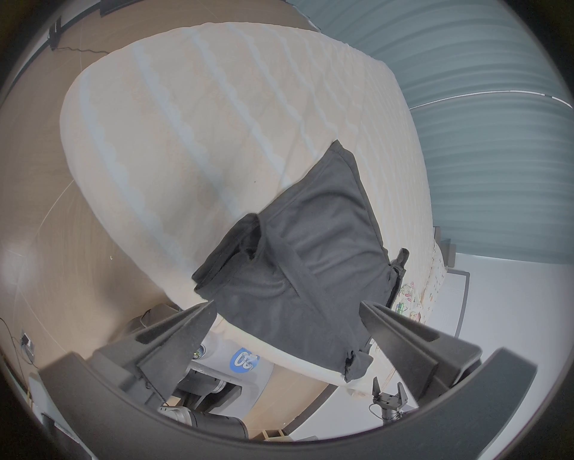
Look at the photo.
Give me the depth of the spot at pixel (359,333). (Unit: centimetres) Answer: about 35.0 centimetres
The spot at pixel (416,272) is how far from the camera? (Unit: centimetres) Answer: about 71.9 centimetres
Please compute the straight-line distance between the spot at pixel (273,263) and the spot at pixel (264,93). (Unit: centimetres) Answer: about 23.2 centimetres
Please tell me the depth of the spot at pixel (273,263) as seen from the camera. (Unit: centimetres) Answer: about 18.7 centimetres
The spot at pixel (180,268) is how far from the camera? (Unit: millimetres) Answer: about 138 millimetres
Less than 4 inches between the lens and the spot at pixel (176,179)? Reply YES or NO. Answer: NO
